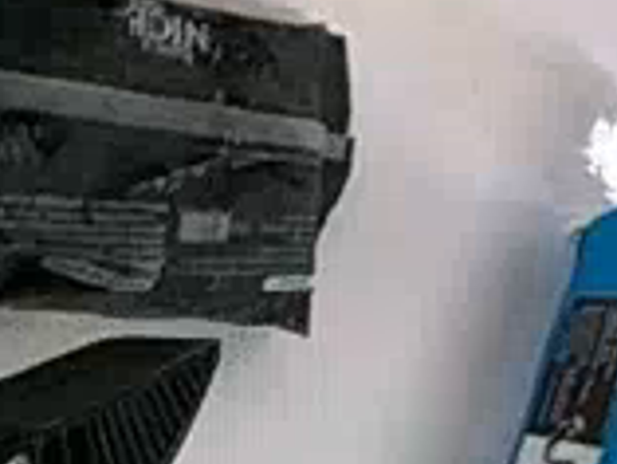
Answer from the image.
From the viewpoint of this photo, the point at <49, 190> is 19 centimetres away.
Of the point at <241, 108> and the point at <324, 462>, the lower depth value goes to the point at <241, 108>.
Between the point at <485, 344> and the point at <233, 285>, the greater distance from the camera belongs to the point at <485, 344>.
